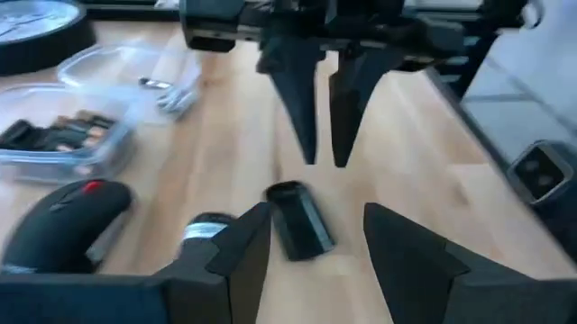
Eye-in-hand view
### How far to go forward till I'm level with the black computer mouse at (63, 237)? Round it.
7cm

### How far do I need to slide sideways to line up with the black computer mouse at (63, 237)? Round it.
Left 17cm

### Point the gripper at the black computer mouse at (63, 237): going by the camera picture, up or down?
Down

